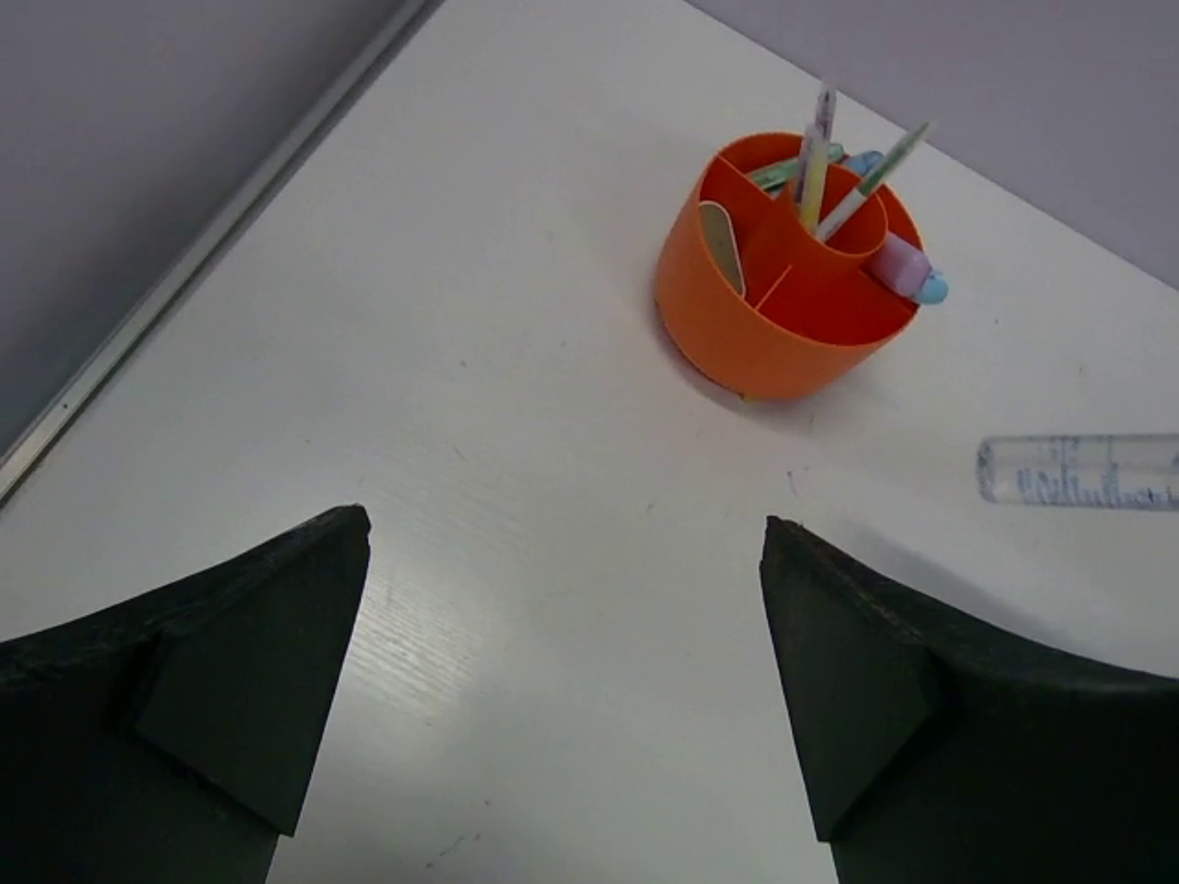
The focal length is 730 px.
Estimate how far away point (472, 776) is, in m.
0.357
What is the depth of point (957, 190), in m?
0.607
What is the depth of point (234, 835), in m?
0.097
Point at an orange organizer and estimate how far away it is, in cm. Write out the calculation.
Pixel: (813, 317)
Edges: (680, 213), (891, 338)
Span in the image = √((891 − 680)² + (338 − 213)²) = 245 px
Real span ≈ 14.3 cm
Distance from the camera = focal length × real span ÷ span in the image = 730 × 14.3 ÷ 245 = 42.6 cm
